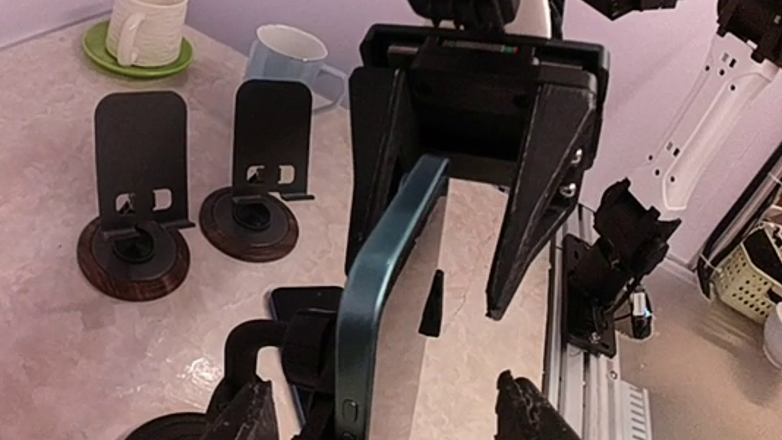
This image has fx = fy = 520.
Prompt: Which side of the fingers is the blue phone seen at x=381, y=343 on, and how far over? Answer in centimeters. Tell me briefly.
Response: Roughly 0.1cm left.

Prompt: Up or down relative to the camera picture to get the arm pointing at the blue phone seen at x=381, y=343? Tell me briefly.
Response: Up, in its own frame.

